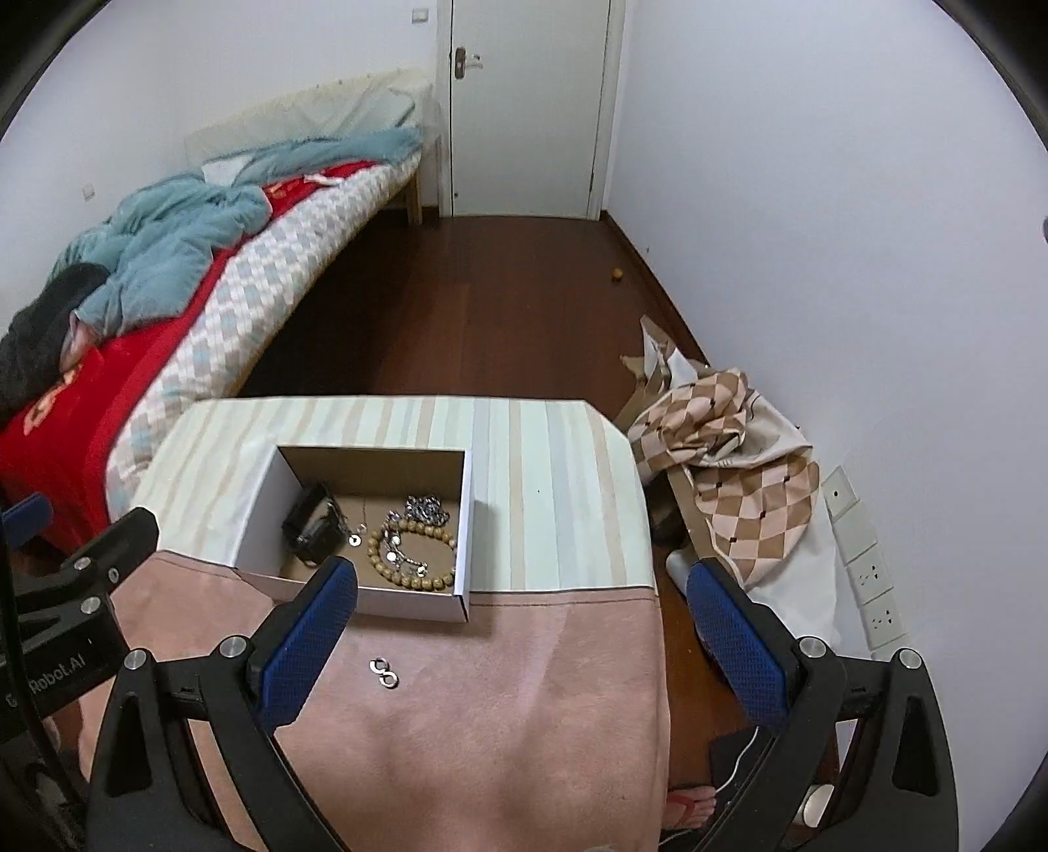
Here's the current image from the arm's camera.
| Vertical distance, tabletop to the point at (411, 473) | 3.8 centimeters |
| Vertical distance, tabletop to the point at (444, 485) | 2.3 centimeters |
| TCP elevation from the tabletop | 19.2 centimeters |
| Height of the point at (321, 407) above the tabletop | 0.0 centimeters |
